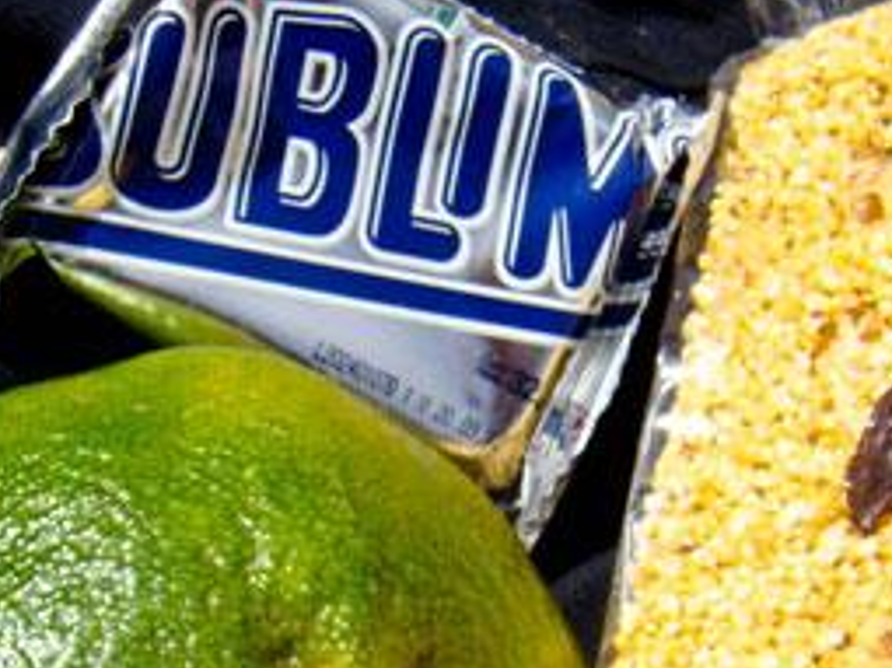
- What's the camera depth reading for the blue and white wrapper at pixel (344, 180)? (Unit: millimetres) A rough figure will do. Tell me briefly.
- I'd say 340 mm.
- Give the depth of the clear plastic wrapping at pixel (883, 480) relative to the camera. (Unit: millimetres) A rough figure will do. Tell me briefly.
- The depth is 311 mm.
